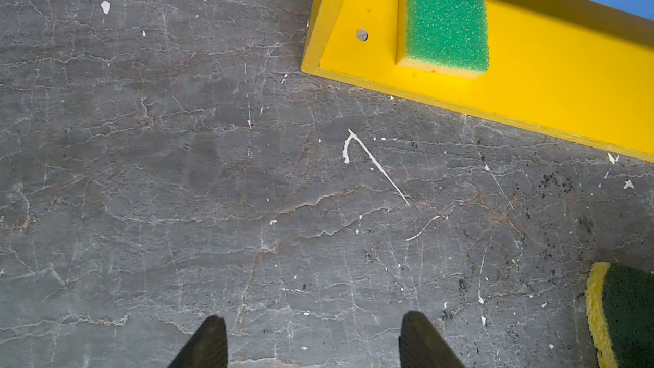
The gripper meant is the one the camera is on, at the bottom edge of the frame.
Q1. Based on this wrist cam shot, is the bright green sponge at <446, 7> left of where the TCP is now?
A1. no

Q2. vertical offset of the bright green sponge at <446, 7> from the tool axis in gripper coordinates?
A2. up by 5.1 cm

